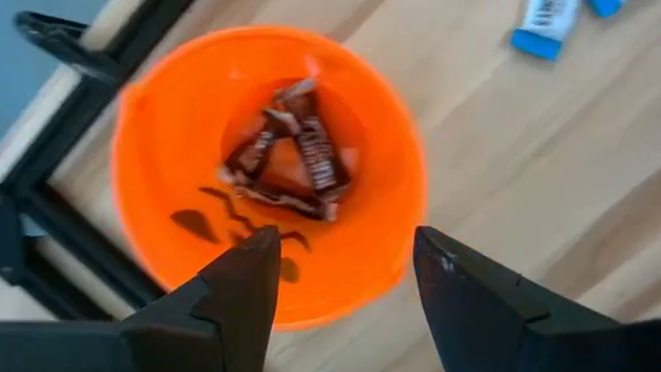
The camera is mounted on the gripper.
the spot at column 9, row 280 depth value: 0.30m
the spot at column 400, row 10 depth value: 0.27m
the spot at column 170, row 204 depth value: 0.22m
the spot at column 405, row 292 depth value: 0.32m
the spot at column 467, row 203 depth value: 0.30m
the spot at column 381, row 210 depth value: 0.23m
